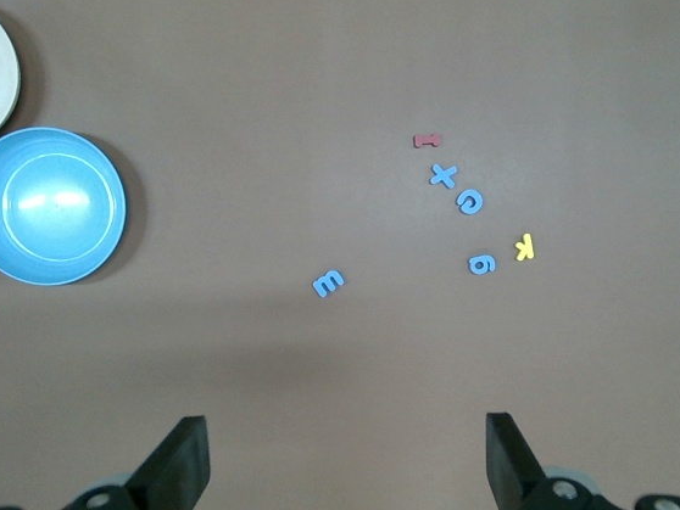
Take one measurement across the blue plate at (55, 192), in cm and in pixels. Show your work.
Physical size ≈ 19.6 cm
Opposite edges: (56, 129), (56, 284)
Size in the image = 284 - 129 = 155 px
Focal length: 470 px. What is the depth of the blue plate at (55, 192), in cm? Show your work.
Distance from the camera = focal length × physical size / size in the image = 470 × 19.6 / 155 = 59.4 cm
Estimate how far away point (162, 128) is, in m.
0.606
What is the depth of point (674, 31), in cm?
61.1
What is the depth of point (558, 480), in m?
0.110
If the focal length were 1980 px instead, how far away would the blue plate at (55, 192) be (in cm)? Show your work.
Distance from the camera = focal length × physical size / size in the image = 1980 × 19.6 / 155 = 250.4 cm
